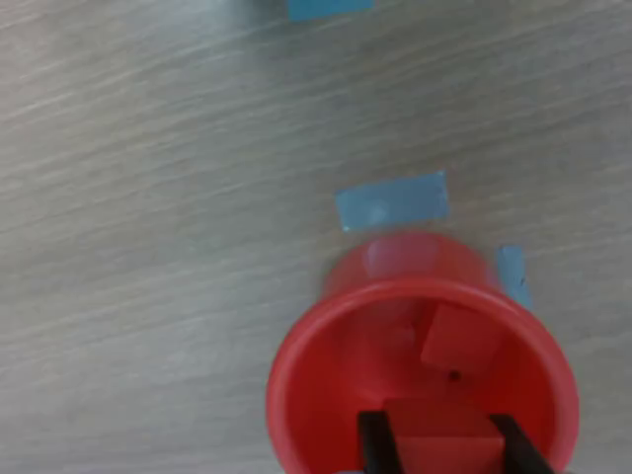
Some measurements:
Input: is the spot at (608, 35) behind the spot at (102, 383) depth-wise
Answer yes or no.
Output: no
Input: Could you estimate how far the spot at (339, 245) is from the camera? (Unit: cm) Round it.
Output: 25 centimetres
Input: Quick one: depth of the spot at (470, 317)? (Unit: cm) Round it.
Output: 23 centimetres
